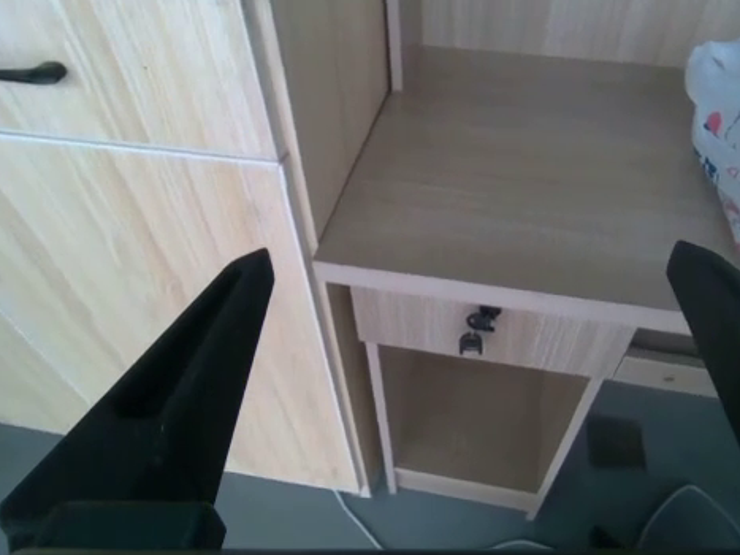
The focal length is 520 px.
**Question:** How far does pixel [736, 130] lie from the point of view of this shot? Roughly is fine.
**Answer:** 455 mm

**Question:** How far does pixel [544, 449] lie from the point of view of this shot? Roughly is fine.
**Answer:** 825 mm

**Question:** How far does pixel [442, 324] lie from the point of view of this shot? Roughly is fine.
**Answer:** 527 mm

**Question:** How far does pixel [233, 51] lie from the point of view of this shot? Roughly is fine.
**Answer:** 366 mm

